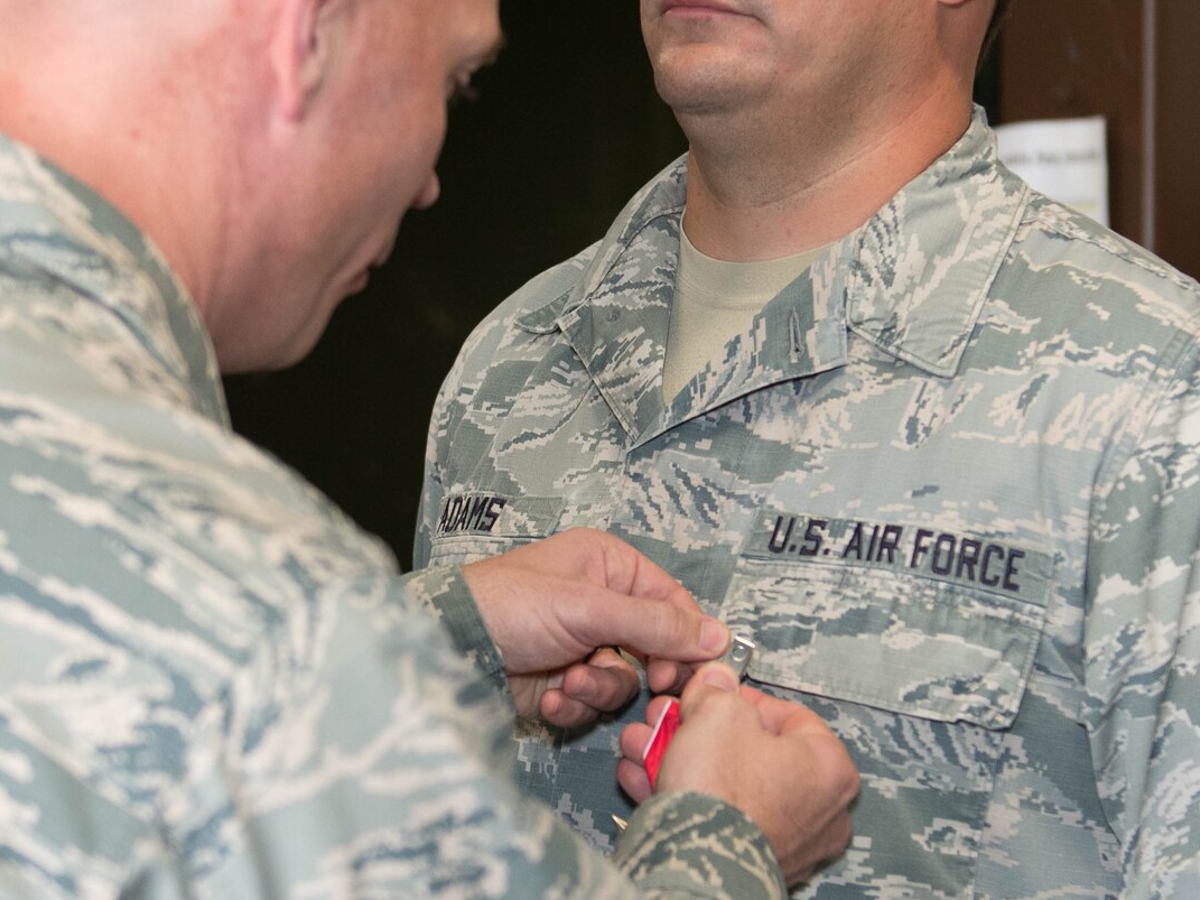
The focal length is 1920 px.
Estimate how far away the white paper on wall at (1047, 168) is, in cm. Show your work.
Edge pixels: (999, 158), (1107, 158)
Actual size ≈ 12.5 cm
Size in the image = 1107 - 999 = 108 px
Distance = focal length × actual size / size in the image = 1920 × 12.5 / 108 = 222.2 cm
